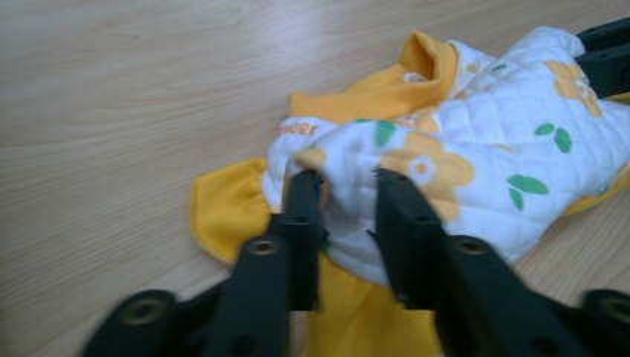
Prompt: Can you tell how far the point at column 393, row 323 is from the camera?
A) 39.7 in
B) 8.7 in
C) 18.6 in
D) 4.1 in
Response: D) 4.1 in

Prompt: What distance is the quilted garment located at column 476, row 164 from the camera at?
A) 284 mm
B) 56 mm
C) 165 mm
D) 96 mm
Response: D) 96 mm

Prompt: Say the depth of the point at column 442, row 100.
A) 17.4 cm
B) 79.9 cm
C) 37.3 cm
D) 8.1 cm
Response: A) 17.4 cm

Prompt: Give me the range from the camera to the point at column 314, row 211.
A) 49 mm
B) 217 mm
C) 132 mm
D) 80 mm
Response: D) 80 mm

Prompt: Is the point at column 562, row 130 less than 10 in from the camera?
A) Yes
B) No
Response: A) Yes

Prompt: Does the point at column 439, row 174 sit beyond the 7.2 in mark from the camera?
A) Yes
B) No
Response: B) No

